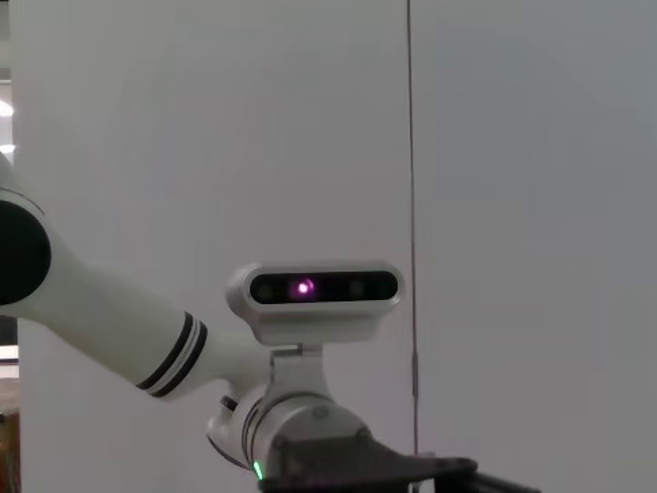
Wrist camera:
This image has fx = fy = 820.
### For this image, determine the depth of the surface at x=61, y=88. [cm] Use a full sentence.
The surface at x=61, y=88 sits 77.6 centimetres from the camera.

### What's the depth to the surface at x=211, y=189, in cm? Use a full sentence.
In camera coordinates, the surface at x=211, y=189 has a depth of 77.3 centimetres.

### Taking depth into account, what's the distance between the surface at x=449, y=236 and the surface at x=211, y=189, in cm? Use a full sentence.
The distance separating the surface at x=449, y=236 and the surface at x=211, y=189 is roughly 22.9 centimetres.

